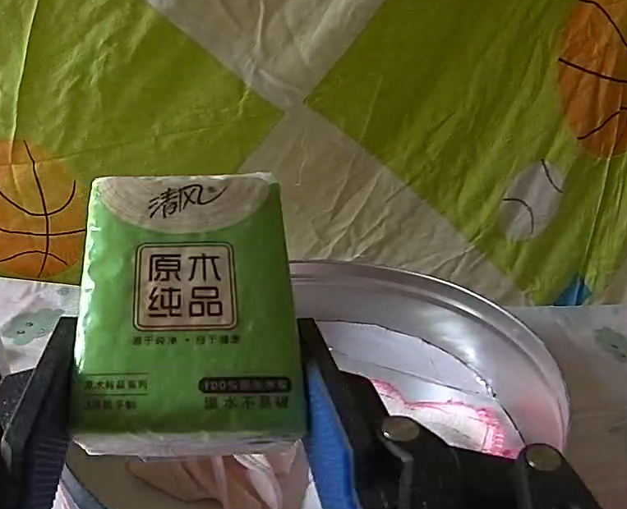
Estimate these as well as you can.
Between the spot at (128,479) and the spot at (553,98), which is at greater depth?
the spot at (553,98)
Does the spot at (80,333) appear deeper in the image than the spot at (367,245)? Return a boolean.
false
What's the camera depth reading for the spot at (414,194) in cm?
43 cm
